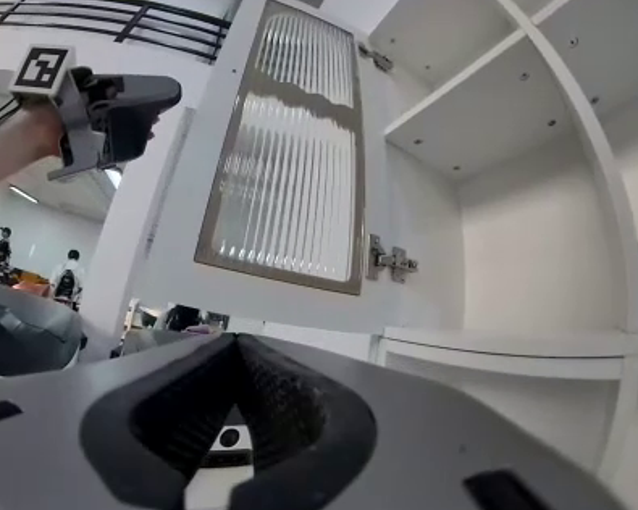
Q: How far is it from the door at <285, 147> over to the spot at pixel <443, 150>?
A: 308 mm.
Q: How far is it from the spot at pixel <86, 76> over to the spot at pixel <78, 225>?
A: 5886 mm.
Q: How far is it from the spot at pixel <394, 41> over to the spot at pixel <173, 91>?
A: 560 mm.
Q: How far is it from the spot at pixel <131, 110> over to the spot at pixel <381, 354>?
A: 440 mm.
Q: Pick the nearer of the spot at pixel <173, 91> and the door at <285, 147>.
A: The spot at pixel <173, 91>.
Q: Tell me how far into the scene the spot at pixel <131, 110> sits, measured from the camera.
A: 190 mm.
